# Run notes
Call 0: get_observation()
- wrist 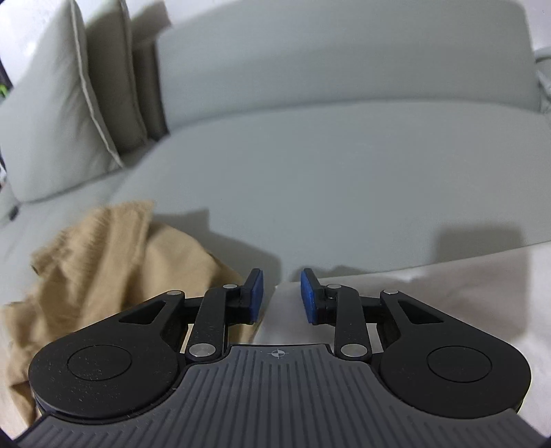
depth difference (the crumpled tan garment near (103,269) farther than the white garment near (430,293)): 3.0 cm.
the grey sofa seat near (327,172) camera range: 28.0 cm.
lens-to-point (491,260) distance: 14.9 cm.
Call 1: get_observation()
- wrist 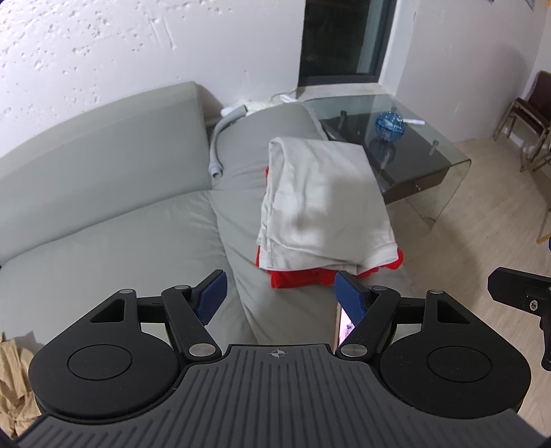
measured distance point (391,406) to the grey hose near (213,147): 68.3 cm.
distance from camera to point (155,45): 50.2 cm.
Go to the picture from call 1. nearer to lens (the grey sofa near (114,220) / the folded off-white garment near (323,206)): The folded off-white garment.
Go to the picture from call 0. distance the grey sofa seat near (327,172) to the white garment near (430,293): 17.4 cm.
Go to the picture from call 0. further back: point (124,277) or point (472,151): Point (472,151).
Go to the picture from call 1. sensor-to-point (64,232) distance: 53.1 cm.
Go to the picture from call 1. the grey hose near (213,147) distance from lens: 65.2 cm.
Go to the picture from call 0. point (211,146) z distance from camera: 41.1 cm.
